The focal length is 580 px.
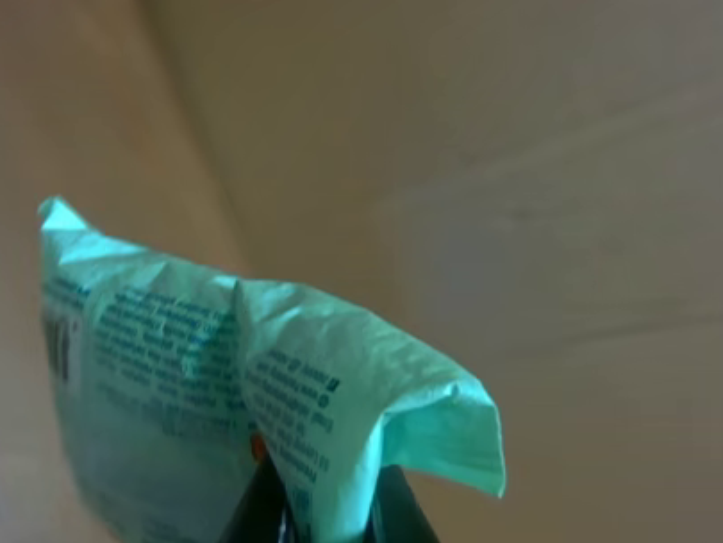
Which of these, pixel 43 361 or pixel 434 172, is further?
pixel 434 172

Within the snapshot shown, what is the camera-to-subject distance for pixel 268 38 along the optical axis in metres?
0.436

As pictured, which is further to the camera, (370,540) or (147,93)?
(147,93)

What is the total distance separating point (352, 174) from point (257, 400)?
0.371 m

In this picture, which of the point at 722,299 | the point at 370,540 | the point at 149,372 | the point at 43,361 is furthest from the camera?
the point at 722,299

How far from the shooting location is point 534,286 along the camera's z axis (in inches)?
16.28

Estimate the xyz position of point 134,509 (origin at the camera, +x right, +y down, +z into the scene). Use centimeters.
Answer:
(-4.2, 4.5, 10.6)

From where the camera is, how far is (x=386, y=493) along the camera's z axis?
0.076 meters

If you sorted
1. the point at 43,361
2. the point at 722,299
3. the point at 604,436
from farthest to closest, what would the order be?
the point at 604,436 > the point at 722,299 > the point at 43,361

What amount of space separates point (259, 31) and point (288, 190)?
0.124 m

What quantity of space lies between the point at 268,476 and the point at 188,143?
446 millimetres

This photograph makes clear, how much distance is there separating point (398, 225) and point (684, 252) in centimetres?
18.8

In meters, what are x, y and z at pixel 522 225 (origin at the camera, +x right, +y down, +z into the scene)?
(0.109, -0.031, 0.403)

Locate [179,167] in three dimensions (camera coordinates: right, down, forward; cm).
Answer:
(-15.0, -8.6, 46.8)

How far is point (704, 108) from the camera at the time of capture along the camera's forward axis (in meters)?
0.337

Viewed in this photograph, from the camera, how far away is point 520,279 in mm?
417

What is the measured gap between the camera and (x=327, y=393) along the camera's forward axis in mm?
81

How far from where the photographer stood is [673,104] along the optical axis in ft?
1.126

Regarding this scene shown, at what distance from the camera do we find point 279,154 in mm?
465

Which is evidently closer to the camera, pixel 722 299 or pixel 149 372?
pixel 149 372

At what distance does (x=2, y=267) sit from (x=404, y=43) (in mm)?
292

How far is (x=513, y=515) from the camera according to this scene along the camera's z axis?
48.4cm

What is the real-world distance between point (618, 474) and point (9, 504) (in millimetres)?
399
